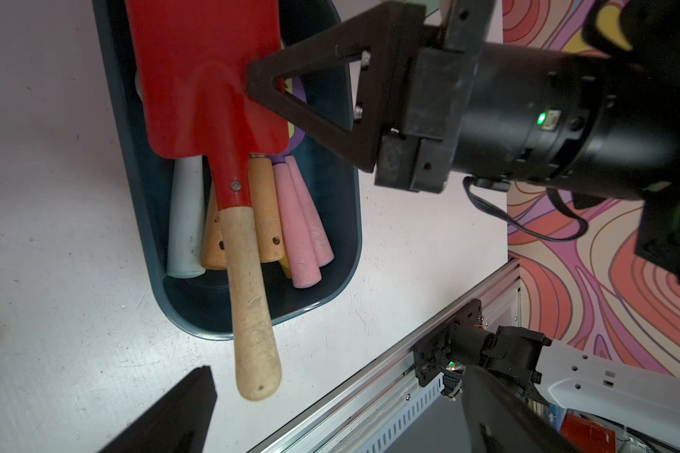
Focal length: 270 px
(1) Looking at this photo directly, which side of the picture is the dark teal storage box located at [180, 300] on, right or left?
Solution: left
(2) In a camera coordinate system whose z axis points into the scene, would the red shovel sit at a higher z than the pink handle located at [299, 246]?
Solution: no
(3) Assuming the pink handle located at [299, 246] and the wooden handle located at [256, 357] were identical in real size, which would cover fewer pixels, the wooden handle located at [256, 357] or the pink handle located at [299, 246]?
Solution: the pink handle
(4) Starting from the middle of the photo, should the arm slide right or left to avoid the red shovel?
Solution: right
